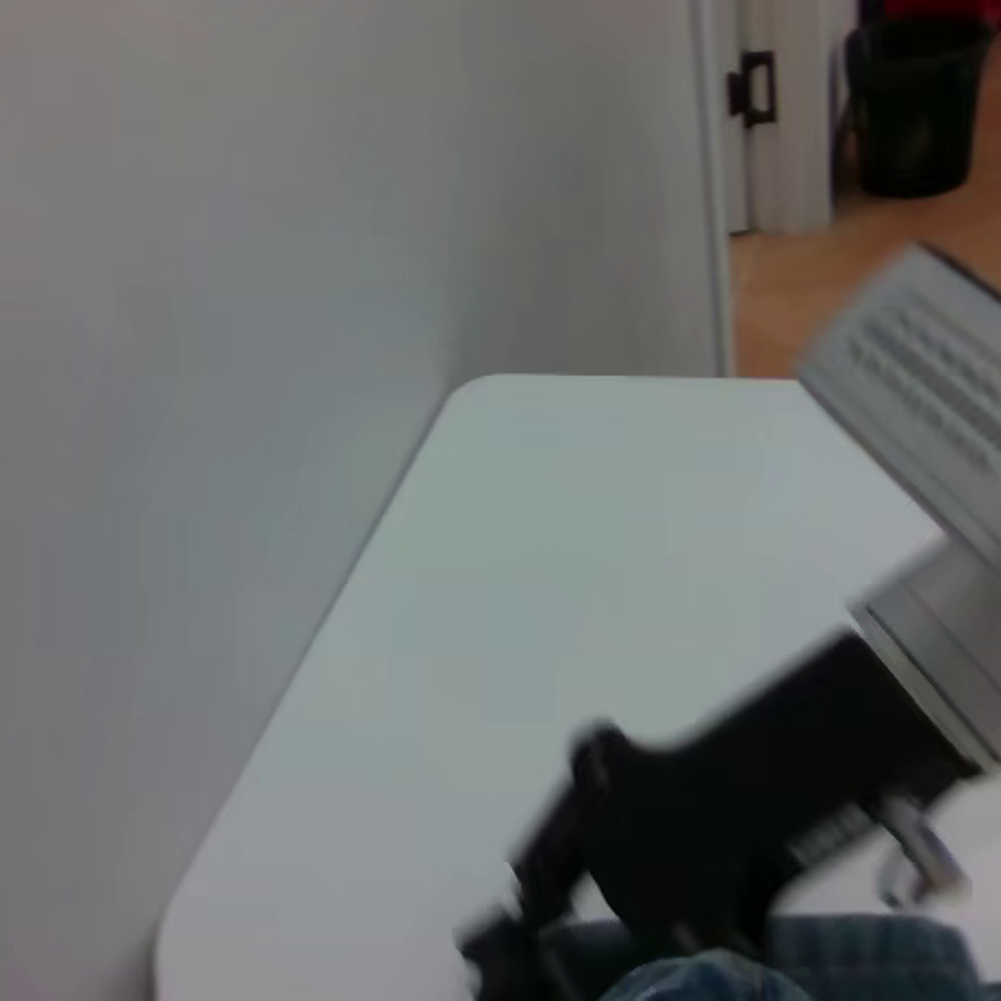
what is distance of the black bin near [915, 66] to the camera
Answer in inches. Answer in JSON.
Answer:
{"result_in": 96.7}
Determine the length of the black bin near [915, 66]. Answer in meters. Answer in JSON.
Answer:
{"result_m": 0.345}
